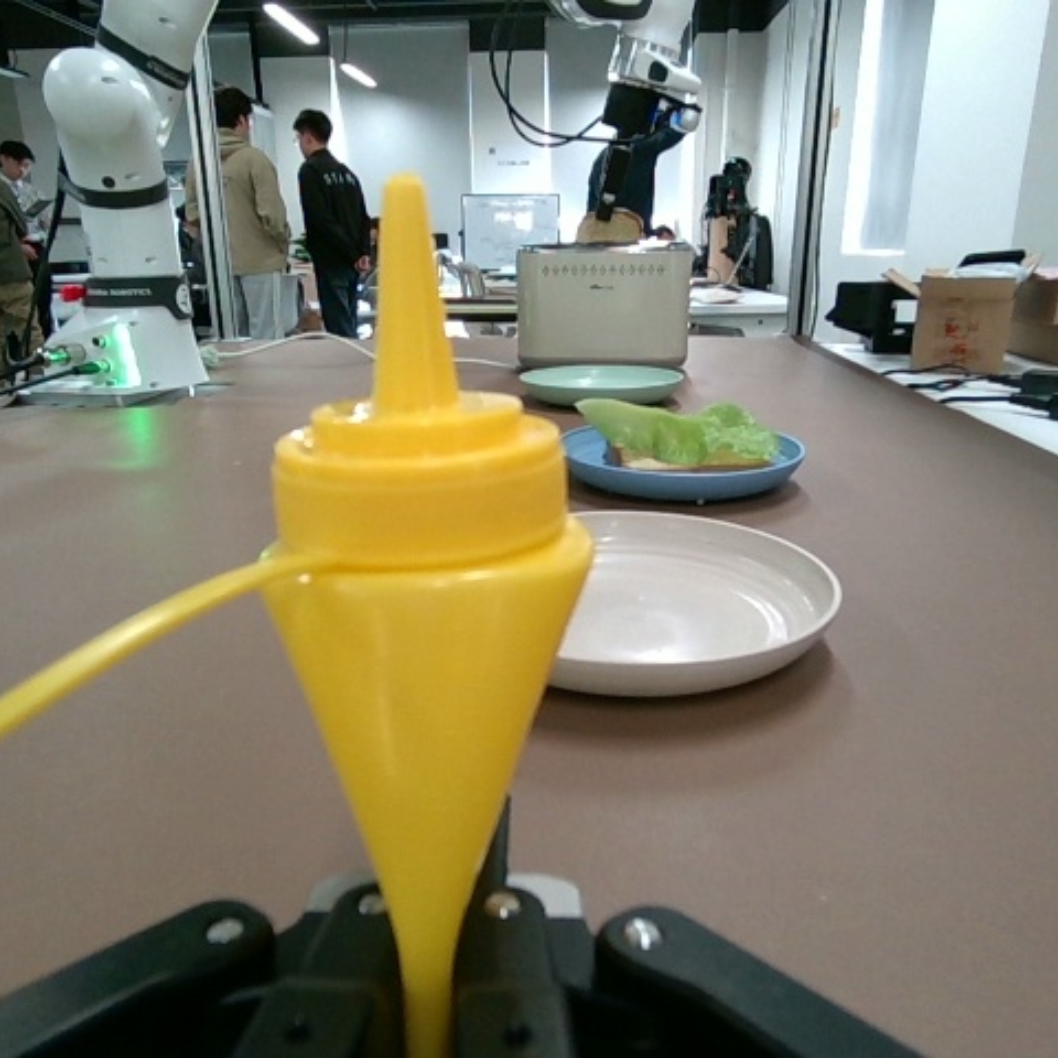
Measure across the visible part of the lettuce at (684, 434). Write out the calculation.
Actual size ~ 14.6 cm
Edges: (597, 431), (778, 438)
Size in the image = sqrt((778 - 597)**2 + (438 - 431)**2) = 181 px
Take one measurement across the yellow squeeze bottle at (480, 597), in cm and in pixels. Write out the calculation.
Actual size ~ 3.8 cm
Edges: (292, 656), (589, 564)
Size in the image = sqrt((589 - 292)**2 + (656 - 564)**2) = 311 px
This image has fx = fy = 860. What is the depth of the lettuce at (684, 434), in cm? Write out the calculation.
Distance from the camera = focal length * actual size / size in the image = 860 * 14.6 / 181 = 69.4 cm
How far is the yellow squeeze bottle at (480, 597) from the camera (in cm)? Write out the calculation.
Distance from the camera = focal length * actual size / size in the image = 860 * 3.8 / 311 = 10.5 cm
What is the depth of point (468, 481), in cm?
9.9
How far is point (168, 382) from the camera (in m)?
1.087
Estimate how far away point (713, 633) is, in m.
0.397
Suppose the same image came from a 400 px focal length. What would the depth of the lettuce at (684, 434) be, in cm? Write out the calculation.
Distance from the camera = focal length * actual size / size in the image = 400 * 14.6 / 181 = 32.3 cm
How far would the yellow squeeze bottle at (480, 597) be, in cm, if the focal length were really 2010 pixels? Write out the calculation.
Distance from the camera = focal length * actual size / size in the image = 2010 * 3.8 / 311 = 24.6 cm
